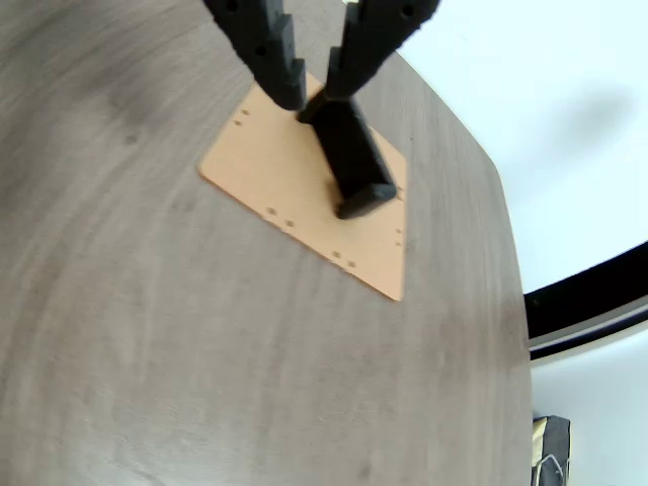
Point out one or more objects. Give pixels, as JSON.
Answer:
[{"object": "board", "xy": [265, 172]}, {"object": "black block", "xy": [352, 162]}]

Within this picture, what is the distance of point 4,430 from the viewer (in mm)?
128

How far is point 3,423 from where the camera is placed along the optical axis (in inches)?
5.05
